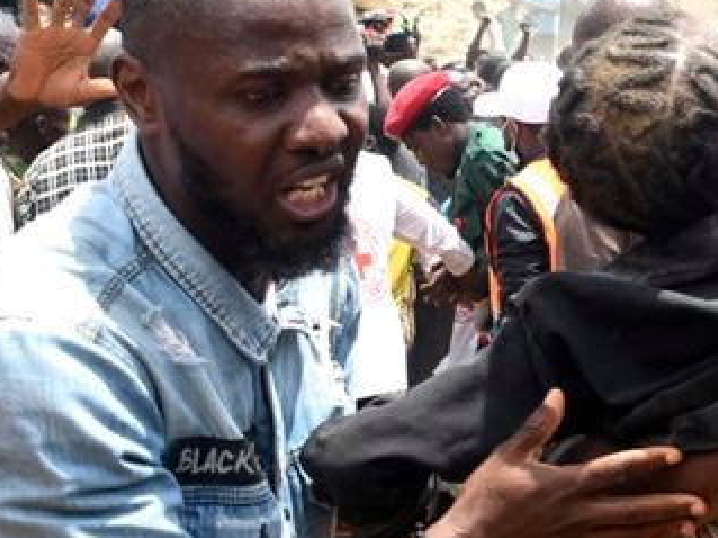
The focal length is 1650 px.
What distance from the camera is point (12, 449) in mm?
1754

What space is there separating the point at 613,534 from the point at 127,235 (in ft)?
2.17

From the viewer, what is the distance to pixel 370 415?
74.4 inches

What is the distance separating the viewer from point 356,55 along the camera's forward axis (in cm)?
205

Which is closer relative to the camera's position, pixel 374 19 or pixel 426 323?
pixel 426 323

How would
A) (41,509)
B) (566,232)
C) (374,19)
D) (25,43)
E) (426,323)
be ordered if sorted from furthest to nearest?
(374,19)
(426,323)
(566,232)
(25,43)
(41,509)

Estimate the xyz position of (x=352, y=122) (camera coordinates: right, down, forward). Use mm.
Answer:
(-7, -178, 2034)

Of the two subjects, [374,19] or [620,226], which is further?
[374,19]

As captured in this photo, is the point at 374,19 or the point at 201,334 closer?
the point at 201,334

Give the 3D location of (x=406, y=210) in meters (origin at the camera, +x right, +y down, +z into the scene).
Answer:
(0.18, -0.22, 6.39)

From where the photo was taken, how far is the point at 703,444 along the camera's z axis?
69.2 inches

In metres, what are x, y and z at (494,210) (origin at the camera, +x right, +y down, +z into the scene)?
(0.38, -0.17, 4.65)

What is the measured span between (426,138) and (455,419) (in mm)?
5979

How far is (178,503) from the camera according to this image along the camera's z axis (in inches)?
72.2

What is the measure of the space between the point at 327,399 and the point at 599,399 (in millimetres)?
452

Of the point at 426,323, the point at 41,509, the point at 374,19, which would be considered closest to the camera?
the point at 41,509

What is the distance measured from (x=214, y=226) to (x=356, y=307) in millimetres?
510

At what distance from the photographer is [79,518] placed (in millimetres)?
1730

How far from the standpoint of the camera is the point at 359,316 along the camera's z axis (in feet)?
8.23

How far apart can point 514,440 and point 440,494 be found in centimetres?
19

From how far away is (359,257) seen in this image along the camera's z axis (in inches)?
205

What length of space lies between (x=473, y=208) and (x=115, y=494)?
5.47 metres

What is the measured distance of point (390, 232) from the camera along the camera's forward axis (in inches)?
240
